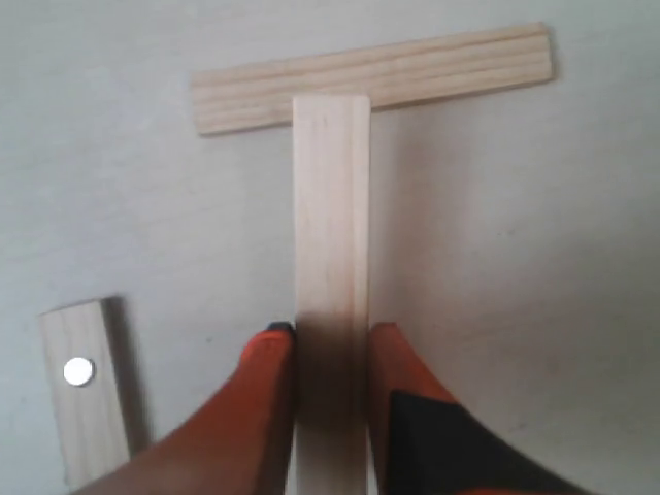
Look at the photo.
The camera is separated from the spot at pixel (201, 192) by 0.15 m.
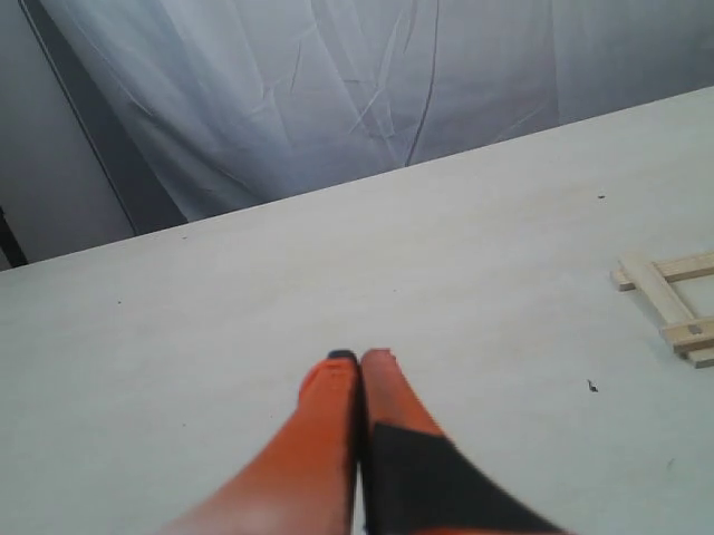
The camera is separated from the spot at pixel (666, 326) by 0.35 m.
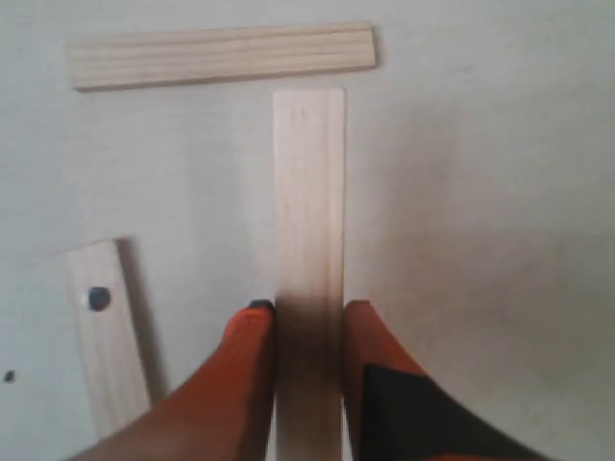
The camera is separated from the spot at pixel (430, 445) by 0.06 m.
